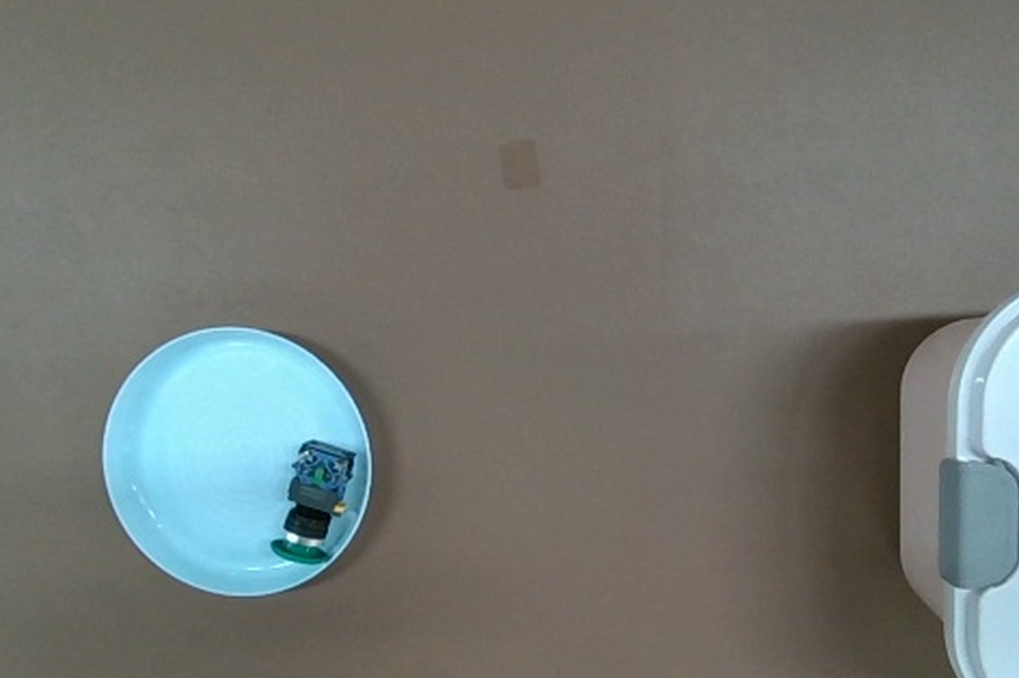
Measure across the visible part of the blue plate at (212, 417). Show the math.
Real size ≈ 18.4 cm
Opposite edges: (145, 553), (328, 370)
Apparent size = √((328 - 145)² + (553 - 370)²) = 259 px
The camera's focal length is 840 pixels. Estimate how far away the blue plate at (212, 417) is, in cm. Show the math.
Distance from the camera = focal length · real size / apparent size = 840 · 18.4 / 259 = 59.7 cm
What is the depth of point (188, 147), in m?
0.559
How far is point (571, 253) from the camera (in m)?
0.556
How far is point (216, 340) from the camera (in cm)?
56.6
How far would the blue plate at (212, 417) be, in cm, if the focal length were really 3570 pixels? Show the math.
Distance from the camera = focal length · real size / apparent size = 3570 · 18.4 / 259 = 253.6 cm
